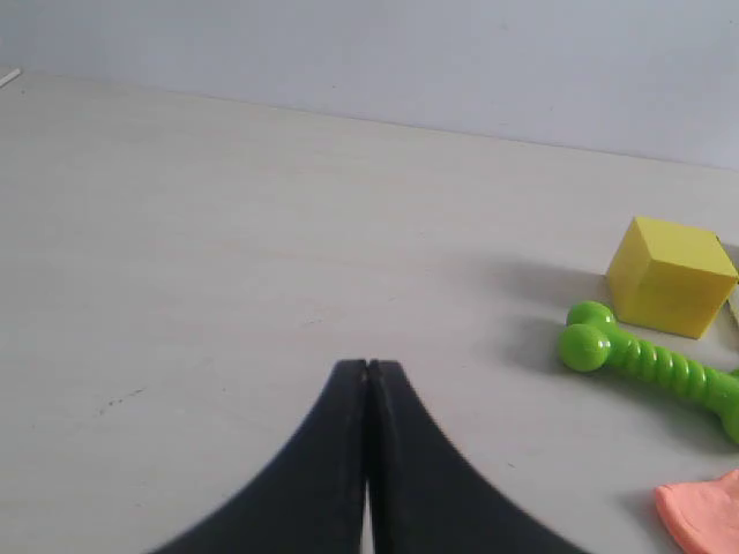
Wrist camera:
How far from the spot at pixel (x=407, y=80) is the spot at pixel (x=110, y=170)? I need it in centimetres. Measured point to point, the spot at pixel (x=110, y=170) and the spot at pixel (x=407, y=80) are 32.0 cm apart.
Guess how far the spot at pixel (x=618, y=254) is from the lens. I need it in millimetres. The distance between the lens and the spot at pixel (x=618, y=254) is 450 mm.
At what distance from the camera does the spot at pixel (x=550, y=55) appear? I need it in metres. In this image, the depth of the spot at pixel (x=550, y=55) is roughly 0.606 m.
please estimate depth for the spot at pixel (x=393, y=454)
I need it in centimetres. The distance between the lens and the spot at pixel (x=393, y=454) is 8.1 cm.
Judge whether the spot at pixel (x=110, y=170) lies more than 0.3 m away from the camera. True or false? True
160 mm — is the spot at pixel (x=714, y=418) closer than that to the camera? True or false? False
